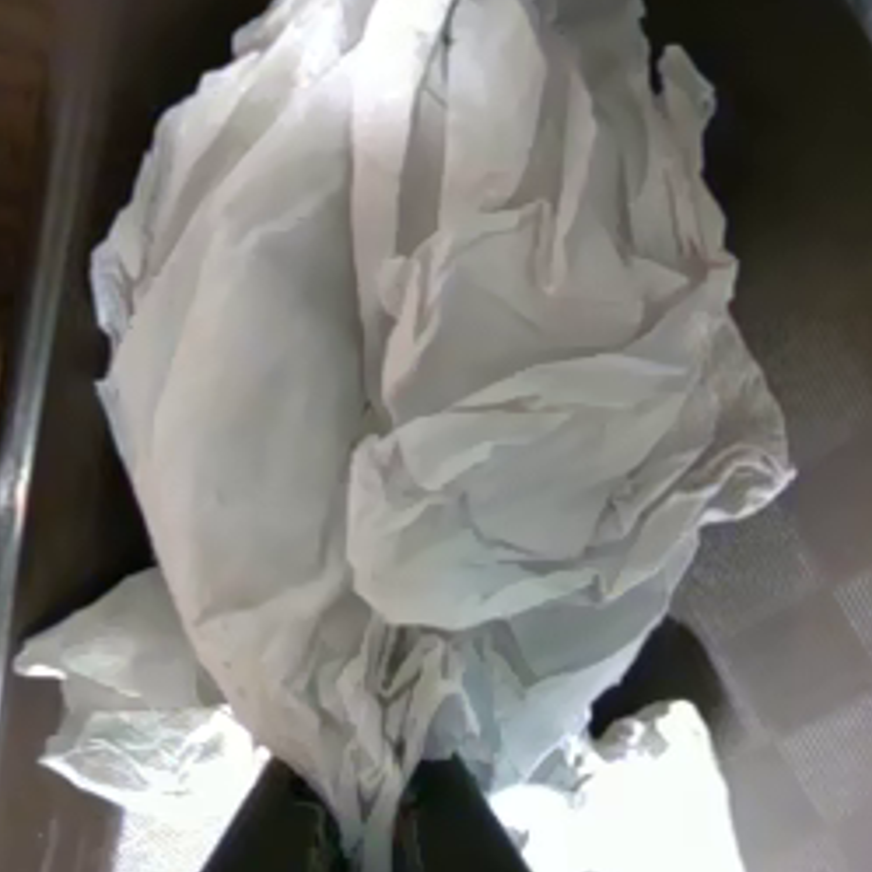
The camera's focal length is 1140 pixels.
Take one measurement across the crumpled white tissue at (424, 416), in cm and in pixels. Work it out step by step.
Actual span ≈ 5.7 cm
Opposite edges: (137, 184), (665, 611)
Span in pixels = √((665 − 137)² + (611 − 184)²) = 679 px
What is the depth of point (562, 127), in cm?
8.8
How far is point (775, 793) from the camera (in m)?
0.119
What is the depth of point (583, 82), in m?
0.088
